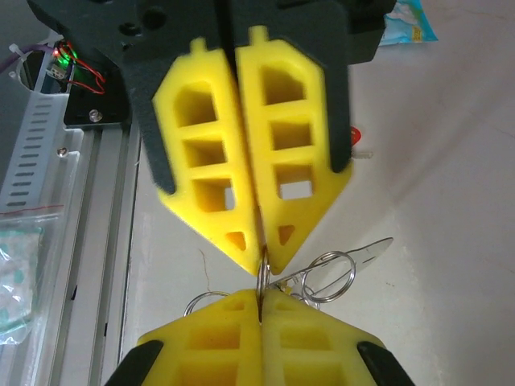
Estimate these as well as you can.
What's the forward offset of the silvery key blade at (369,251) from the fingertips along the tool axis? Roughly is fine. Write numbers in words. Answer: Sixteen centimetres
lateral delta fingertips to the silvery key blade at (369,251)
Roughly is fine. Write numbers in words. Answer: Ten centimetres right
